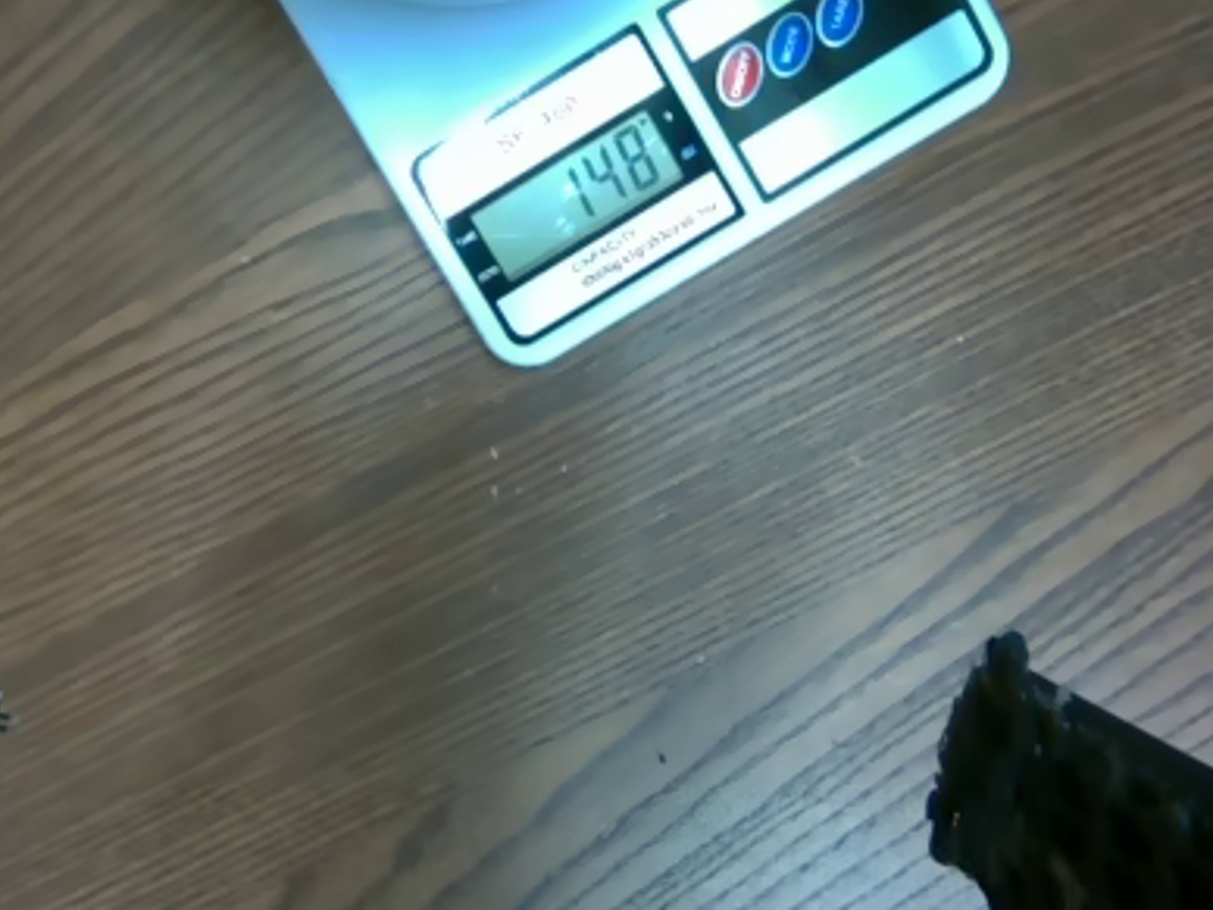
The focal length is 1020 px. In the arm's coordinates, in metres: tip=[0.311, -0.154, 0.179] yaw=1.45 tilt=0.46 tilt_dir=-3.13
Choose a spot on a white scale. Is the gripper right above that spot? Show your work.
White scale: at (608, 123)
Where the gripper would land: (523, 470)
Gap right in the image: about 0.020 m
Gap up in the image: about 0.090 m
Image right, in the arm's axes = (cos(yaw), sin(yaw)) = (cos(1.45), sin(1.45)) = (0.121, 0.993)
Image up, in the arm's axes = (-sin(yaw), cos(yaw)) = (-0.993, 0.121)
Move = gap right * image right + gap up * image up = 0.020 * (0.121, 0.993) + 0.090 * (-0.993, 0.121) = (-0.087, 0.031) m
New position = tip + move = (0.311, -0.154) + (-0.087, 0.031) = (0.224, -0.123) m
Length of the move = sqrt((-0.087)^2 + 0.031^2) = 0.092 m
Lined up (within 0.02 m)? 0.092 >= 0.02, so no
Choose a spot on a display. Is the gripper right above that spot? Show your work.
Display: at (592, 189)
Where the gripper would land: (523, 470)
Gap right in the image: about 0.017 m
Gap up in the image: about 0.075 m
Image right, in the arm's axes = (cos(yaw), sin(yaw)) = (cos(1.45), sin(1.45)) = (0.121, 0.993)
Image up, in the arm's axes = (-sin(yaw), cos(yaw)) = (-0.993, 0.121)
Move = gap right * image right + gap up * image up = 0.017 * (0.121, 0.993) + 0.075 * (-0.993, 0.121) = (-0.072, 0.026) m
New position = tip + move = (0.311, -0.154) + (-0.072, 0.026) = (0.239, -0.128) m
Length of the move = sqrt((-0.072)^2 + 0.026^2) = 0.077 m
Lined up (within 0.02 m)? 0.077 >= 0.02, so no
